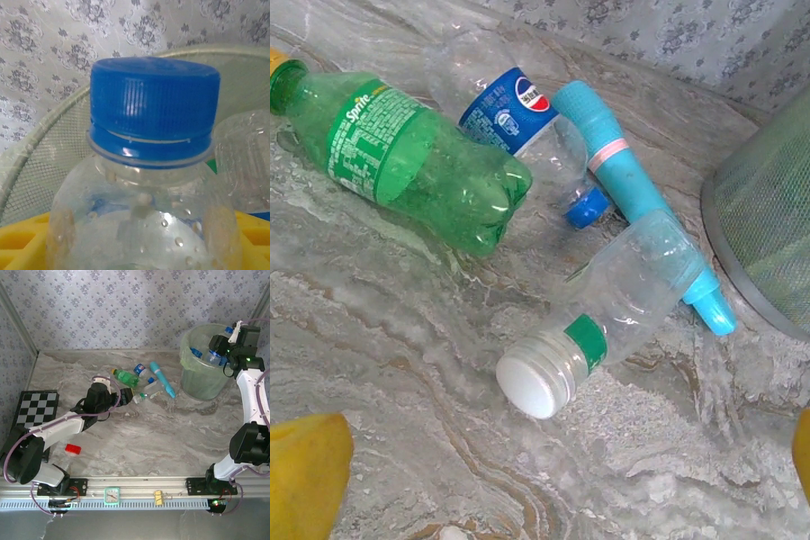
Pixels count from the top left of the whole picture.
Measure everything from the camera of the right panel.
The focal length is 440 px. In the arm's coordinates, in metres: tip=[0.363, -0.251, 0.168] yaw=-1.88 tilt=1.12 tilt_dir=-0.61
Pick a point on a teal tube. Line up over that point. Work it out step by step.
Teal tube: pixel (626, 180)
Spot straight below the gripper: (399, 502)
Offset right in the picture ≈ 0.118 m
Offset up in the picture ≈ 0.230 m
Picture right, in the arm's axes = (cos(yaw), sin(yaw)) = (cos(-1.88), sin(-1.88)) = (-0.304, -0.953)
Picture up, in the arm's axes = (-sin(yaw), cos(yaw)) = (0.953, -0.304)
Move = offset right × picture right + offset up × picture up = 0.118 × (-0.304, -0.953) + 0.230 × (0.953, -0.304) = (0.183, -0.182) m
Goal = tip + move = (0.363, -0.251) + (0.183, -0.182) = (0.546, -0.433) m
Distance to move = √(0.183² + (-0.182)²) = 0.258 m
Lined up already (within 0.02 m)? 0.258 ≥ 0.02, so no
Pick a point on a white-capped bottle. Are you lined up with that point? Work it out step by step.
White-capped bottle: pixel (616, 301)
Spot straight below the gripper: (399, 502)
Offset right in the picture ≈ 0.085 m
Offset up in the picture ≈ 0.101 m
Picture right, in the arm's axes = (cos(yaw), sin(yaw)) = (cos(-1.88), sin(-1.88)) = (-0.304, -0.953)
Picture up, in the arm's axes = (-sin(yaw), cos(yaw)) = (0.953, -0.304)
Move = offset right × picture right + offset up × picture up = 0.085 × (-0.304, -0.953) + 0.101 × (0.953, -0.304) = (0.070, -0.112) m
Goal = tip + move = (0.363, -0.251) + (0.070, -0.112) = (0.433, -0.363) m
Distance to move = √(0.070² + (-0.112)²) = 0.132 m
Lined up (within 0.02 m)? 0.132 ≥ 0.02, so no
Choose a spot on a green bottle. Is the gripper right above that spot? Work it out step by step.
Green bottle: pixel (412, 157)
Spot straight below the gripper: (399, 502)
Offset right in the picture ≈ -0.038 m (as if seen from straight overhead; perspective puts the point's pixel right of the landing spot)
Offset up in the picture ≈ 0.149 m
Picture right, in the arm's axes = (cos(yaw), sin(yaw)) = (cos(-1.88), sin(-1.88)) = (-0.304, -0.953)
Picture up, in the arm's axes = (-sin(yaw), cos(yaw)) = (0.953, -0.304)
Move = offset right × picture right + offset up × picture up = -0.038 × (-0.304, -0.953) + 0.149 × (0.953, -0.304) = (0.154, -0.009) m
Goal = tip + move = (0.363, -0.251) + (0.154, -0.009) = (0.517, -0.260) m
Distance to move = √(0.154² + (-0.009)²) = 0.154 m
Lined up (within 0.02 m)? 0.154 ≥ 0.02, so no
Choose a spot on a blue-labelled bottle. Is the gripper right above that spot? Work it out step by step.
Blue-labelled bottle: pixel (519, 113)
Spot straight below the gripper: (399, 502)
Offset right in the picture ≈ 0.015 m
Offset up in the picture ≈ 0.218 m
Picture right, in the arm's axes = (cos(yaw), sin(yaw)) = (cos(-1.88), sin(-1.88)) = (-0.304, -0.953)
Picture up, in the arm's axes = (-sin(yaw), cos(yaw)) = (0.953, -0.304)
Move = offset right × picture right + offset up × picture up = 0.015 × (-0.304, -0.953) + 0.218 × (0.953, -0.304) = (0.203, -0.081) m
Goal = tip + move = (0.363, -0.251) + (0.203, -0.081) = (0.566, -0.332) m
Distance to move = √(0.203² + (-0.081)²) = 0.219 m
Lined up (within 0.02 m)? 0.219 ≥ 0.02, so no
